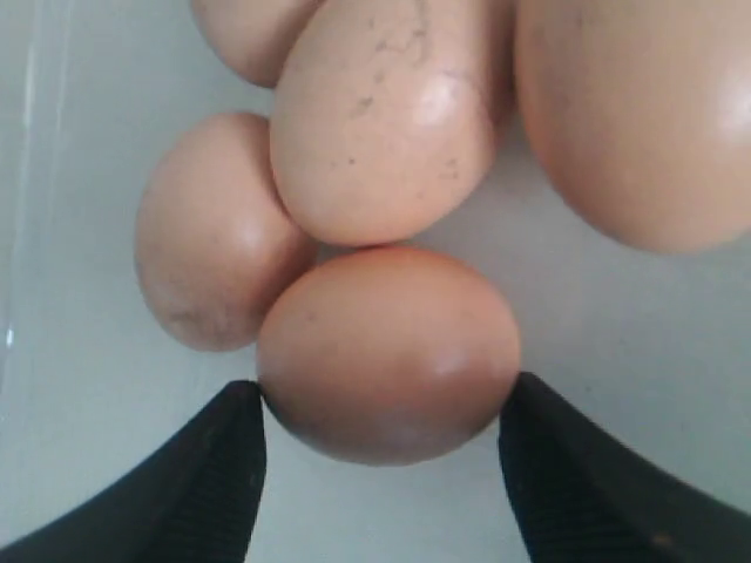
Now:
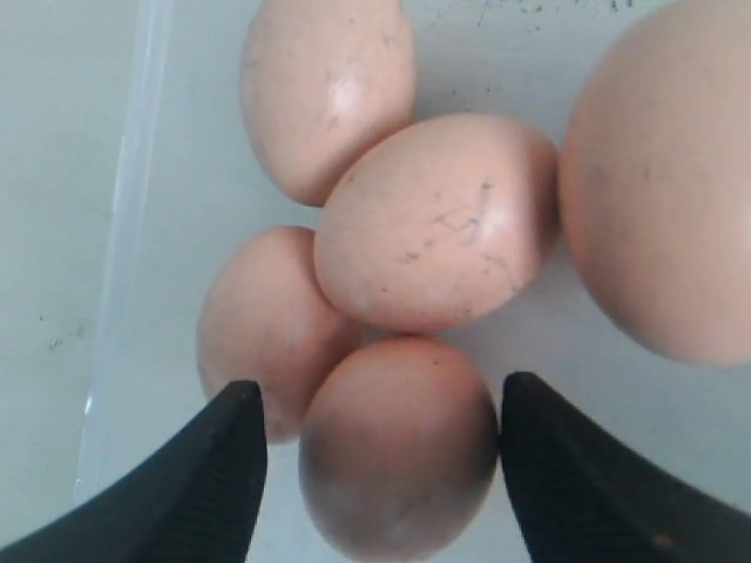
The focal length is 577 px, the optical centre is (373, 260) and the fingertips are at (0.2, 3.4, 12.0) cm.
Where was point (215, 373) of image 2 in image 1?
[159, 287]
